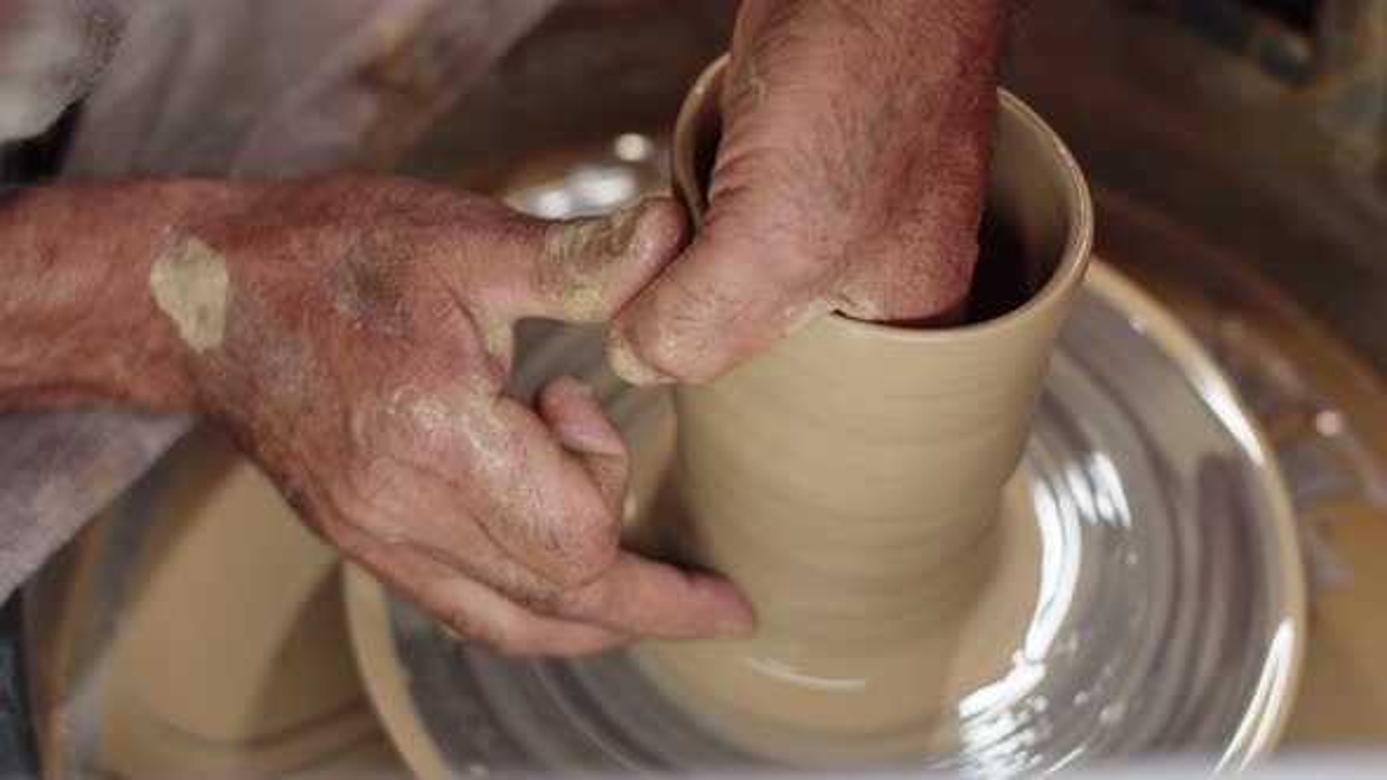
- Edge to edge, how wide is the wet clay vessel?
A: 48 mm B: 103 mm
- B
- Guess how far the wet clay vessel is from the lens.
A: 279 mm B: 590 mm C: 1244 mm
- B
